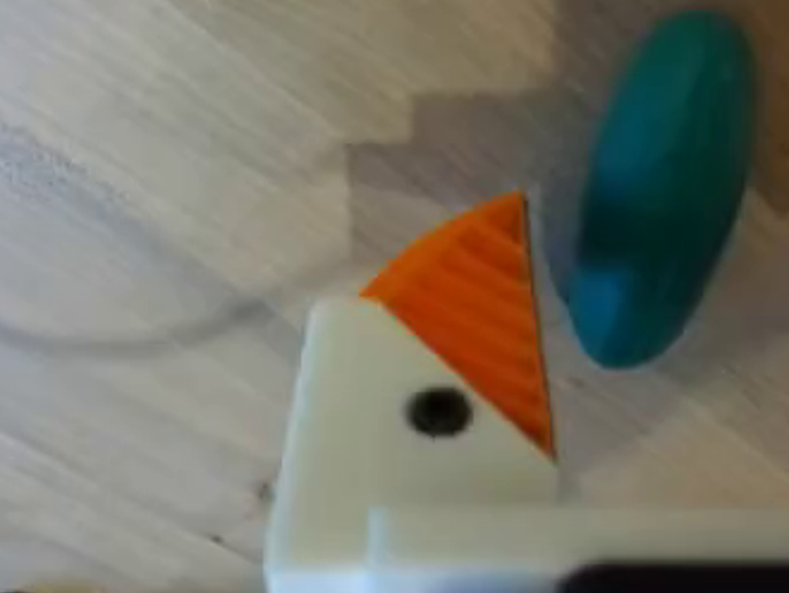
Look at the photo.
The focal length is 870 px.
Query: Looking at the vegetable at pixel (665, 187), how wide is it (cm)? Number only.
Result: 3.1
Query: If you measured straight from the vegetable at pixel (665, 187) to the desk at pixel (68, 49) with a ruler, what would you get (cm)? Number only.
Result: 12.9
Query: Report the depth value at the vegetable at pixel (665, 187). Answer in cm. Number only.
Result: 17.0
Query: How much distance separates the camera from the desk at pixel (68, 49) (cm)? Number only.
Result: 18.7
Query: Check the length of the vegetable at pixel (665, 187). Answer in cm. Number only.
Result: 8.2
